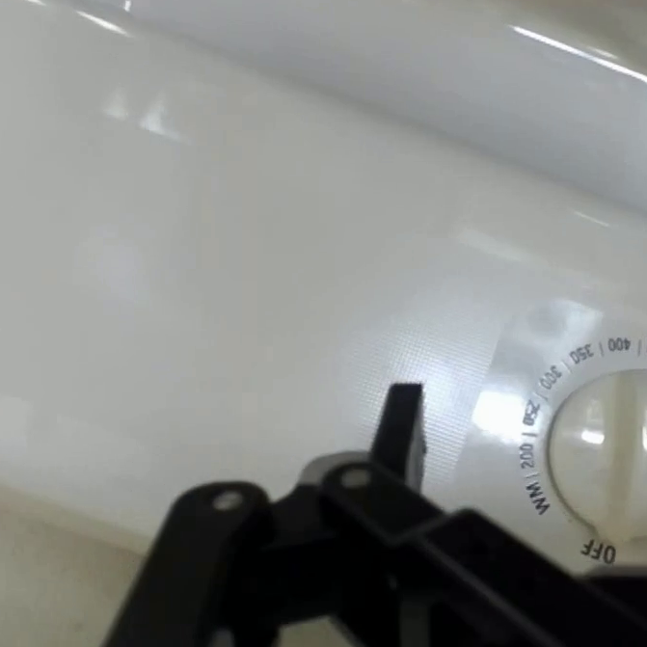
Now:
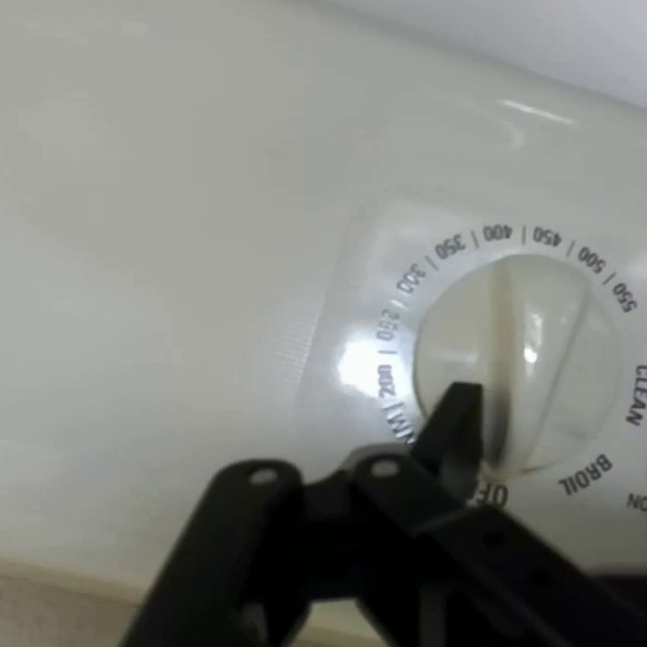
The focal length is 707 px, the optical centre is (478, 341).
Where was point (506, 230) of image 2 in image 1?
[626, 343]
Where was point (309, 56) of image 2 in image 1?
[483, 197]
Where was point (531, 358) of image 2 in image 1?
[644, 449]
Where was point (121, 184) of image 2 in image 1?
[340, 290]
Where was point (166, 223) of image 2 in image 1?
[370, 321]
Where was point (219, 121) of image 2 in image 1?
[413, 245]
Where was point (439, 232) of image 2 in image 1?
[573, 341]
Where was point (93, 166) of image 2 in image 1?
[320, 275]
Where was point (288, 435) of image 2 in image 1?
[450, 492]
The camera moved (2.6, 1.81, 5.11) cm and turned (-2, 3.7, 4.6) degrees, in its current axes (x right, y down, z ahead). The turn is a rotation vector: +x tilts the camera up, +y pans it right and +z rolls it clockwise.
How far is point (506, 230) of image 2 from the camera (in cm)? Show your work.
In image 1: (626, 343)
Lens distortion: small
Without the rotation = (626, 343) rotated by (2, -3.7, -4.6) degrees = (578, 309)
Disparity in y = 309 - 230 = 79 px
Pixels from centre = 309 - 341 = -32 px
Depth = (focal length * move down - pixels from centre * move ahead) / disparity = (707 * 1.81 - (-32) * 5.11) / 79 = (1279.67 - (-163.52)) / 79 = 1443.19 / 79 = 18.3 cm
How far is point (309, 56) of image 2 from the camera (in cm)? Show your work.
In image 1: (483, 197)
Lens distortion: small
Without the rotation = (483, 197) rotated by (2, -3.7, -4.6) degrees = (425, 173)
Disparity in y = 173 - 56 = 117 px
Pixels from centre = 173 - 341 = -168 px
Depth = (focal length * move down - pixels from centre * move ahead) / disparity = (707 * 1.81 - (-168) * 5.11) / 117 = (1279.67 - (-858.48)) / 117 = 2138.15 / 117 = 18.3 cm
